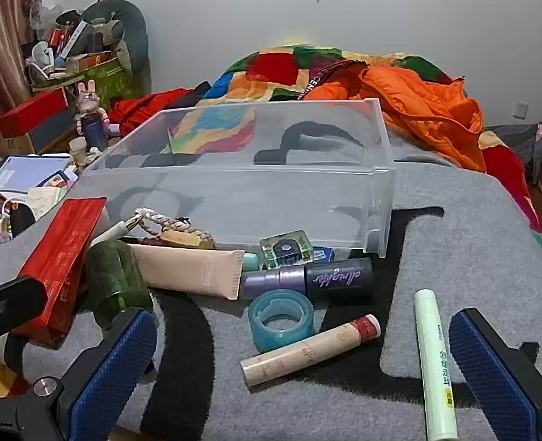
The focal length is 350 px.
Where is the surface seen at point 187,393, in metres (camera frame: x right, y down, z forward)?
(-0.048, 0.097, 0.177)

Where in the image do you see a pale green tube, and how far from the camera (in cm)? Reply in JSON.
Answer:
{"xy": [438, 365], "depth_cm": 16.7}

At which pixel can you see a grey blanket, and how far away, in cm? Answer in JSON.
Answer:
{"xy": [489, 224], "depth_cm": 27.3}

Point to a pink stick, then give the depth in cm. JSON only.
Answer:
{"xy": [307, 351], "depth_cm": 18.1}

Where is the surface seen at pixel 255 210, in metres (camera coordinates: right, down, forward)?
(-0.012, -0.007, 0.265)

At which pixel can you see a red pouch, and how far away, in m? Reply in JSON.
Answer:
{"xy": [64, 258], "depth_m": 0.235}

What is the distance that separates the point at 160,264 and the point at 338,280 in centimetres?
12.5

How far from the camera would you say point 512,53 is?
140.4 cm

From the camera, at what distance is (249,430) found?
6.16 inches

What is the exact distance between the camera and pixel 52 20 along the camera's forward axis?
1.622 meters

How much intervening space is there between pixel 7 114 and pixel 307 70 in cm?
111.9

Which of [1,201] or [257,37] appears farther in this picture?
[257,37]

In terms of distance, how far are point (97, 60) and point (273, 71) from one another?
48.66 inches

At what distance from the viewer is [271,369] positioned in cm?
17.4

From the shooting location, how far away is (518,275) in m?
0.218

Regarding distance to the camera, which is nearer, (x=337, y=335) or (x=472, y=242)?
(x=337, y=335)

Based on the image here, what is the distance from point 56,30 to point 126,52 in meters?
0.556

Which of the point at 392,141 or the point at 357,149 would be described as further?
the point at 392,141

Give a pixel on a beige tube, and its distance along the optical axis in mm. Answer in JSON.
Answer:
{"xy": [194, 272], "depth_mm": 232}

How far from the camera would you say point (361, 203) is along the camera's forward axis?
0.792ft

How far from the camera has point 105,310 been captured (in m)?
0.197

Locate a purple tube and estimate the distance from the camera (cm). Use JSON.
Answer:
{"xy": [313, 280], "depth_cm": 22.0}

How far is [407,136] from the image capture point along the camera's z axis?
543 millimetres
